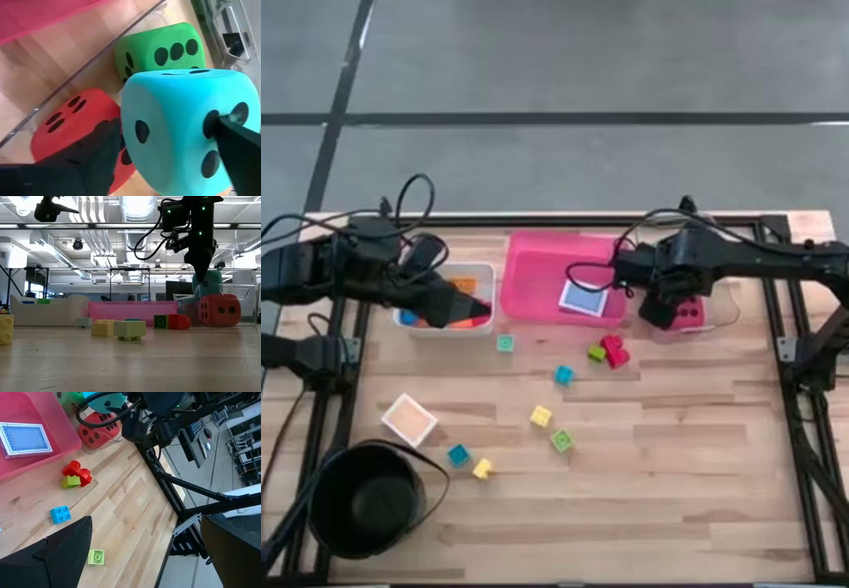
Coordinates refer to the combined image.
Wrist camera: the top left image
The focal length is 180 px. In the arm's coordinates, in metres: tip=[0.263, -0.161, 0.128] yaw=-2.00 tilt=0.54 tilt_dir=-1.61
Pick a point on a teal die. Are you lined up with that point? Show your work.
Teal die: pixel (181, 125)
Where the gripper would land: (170, 126)
Gap right in the image ≈ -0.003 m
Gap up in the image ≈ 0.005 m
Image right, in the arm's axes = (cos(yaw), sin(yaw)) = (cos(-2.00), sin(-2.00)) = (-0.416, -0.909)
Image up, in the arm's axes = (-sin(yaw), cos(yaw)) = (0.909, -0.416)
Move = gap right * image right + gap up * image up = -0.003 * (-0.416, -0.909) + 0.005 * (0.909, -0.416) = (0.006, 0.001) m
Goal = tip + move = (0.263, -0.161) + (0.006, 0.001) = (0.269, -0.160) m
Length of the move = sqrt(0.006^2 + 0.001^2) = 0.006 m
Lined up (within 0.02 m)? 0.006 < 0.02, so yes
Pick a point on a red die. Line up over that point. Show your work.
Red die: pixel (68, 125)
Where the gripper would land: (170, 126)
Gap right in the image ≈ -0.054 m
Gap up in the image ≈ -0.012 m
Image right, in the arm's axes = (cos(yaw), sin(yaw)) = (cos(-2.00), sin(-2.00)) = (-0.416, -0.909)
Image up, in the arm's axes = (-sin(yaw), cos(yaw)) = (0.909, -0.416)
Move = gap right * image right + gap up * image up = -0.054 * (-0.416, -0.909) + (-0.012) * (0.909, -0.416) = (0.012, 0.054) m
Goal = tip + move = (0.263, -0.161) + (0.012, 0.054) = (0.275, -0.107) m
Length of the move = sqrt(0.012^2 + 0.054^2) = 0.055 m
Already lined up (within 0.02 m)? 0.055 >= 0.02, so no
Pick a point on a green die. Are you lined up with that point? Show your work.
Green die: pixel (160, 51)
Where the gripper would land: (170, 126)
Gap right in the image ≈ 0.027 m, ignoring height (the point only appears left of the landing spot because of the viewpoint)
Gap up in the image ≈ 0.050 m
Image right, in the arm's axes = (cos(yaw), sin(yaw)) = (cos(-2.00), sin(-2.00)) = (-0.416, -0.909)
Image up, in the arm's axes = (-sin(yaw), cos(yaw)) = (0.909, -0.416)
Move = gap right * image right + gap up * image up = 0.027 * (-0.416, -0.909) + 0.050 * (0.909, -0.416) = (0.034, -0.045) m
Goal = tip + move = (0.263, -0.161) + (0.034, -0.045) = (0.297, -0.206) m
Length of the move = sqrt(0.034^2 + (-0.045)^2) = 0.056 m
Lined up (within 0.02 m)? 0.056 >= 0.02, so no
